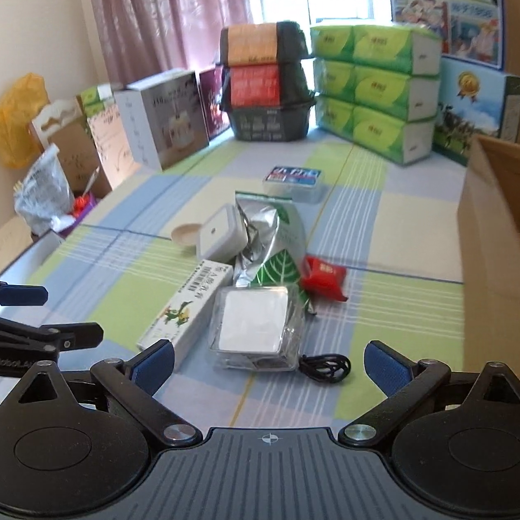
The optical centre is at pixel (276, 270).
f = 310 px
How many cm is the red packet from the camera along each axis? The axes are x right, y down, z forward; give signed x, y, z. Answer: 5.1, 1.0, 29.8
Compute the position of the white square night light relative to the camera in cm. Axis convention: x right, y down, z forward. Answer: -5.8, -3.8, 34.3
